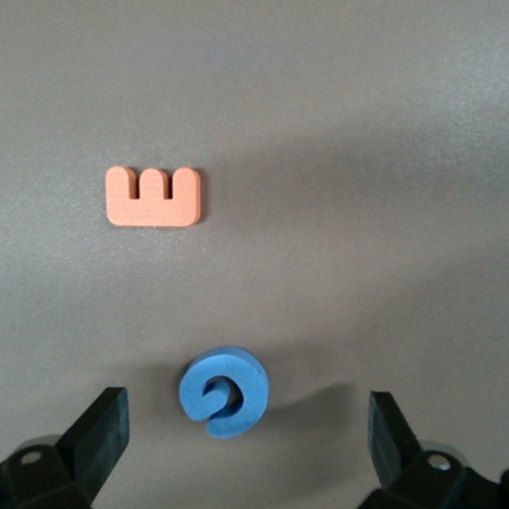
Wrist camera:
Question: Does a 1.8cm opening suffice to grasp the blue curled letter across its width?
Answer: no

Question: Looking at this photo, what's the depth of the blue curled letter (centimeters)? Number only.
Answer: 15.8

